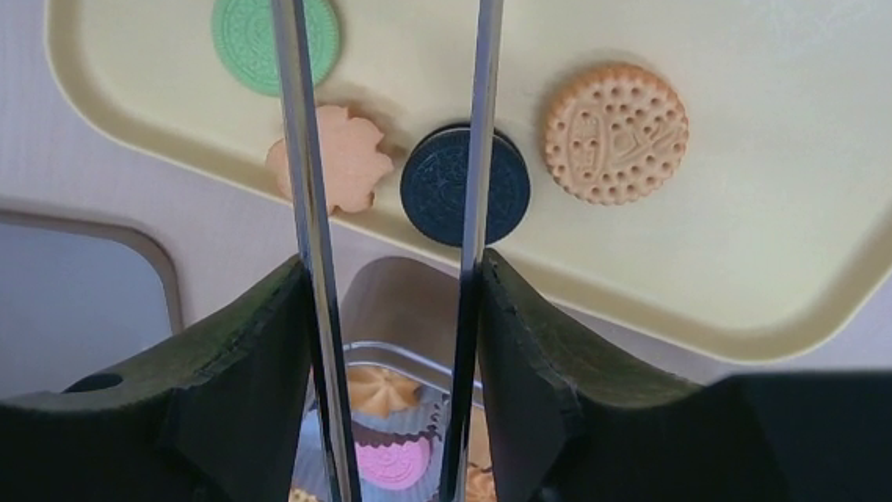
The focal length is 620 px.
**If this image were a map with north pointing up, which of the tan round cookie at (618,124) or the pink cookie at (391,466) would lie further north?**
The tan round cookie

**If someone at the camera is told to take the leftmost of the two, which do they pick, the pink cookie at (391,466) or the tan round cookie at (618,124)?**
The pink cookie

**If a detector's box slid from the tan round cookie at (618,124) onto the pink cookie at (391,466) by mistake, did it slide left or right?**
Left

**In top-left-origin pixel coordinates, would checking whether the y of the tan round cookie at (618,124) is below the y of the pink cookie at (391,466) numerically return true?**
Yes

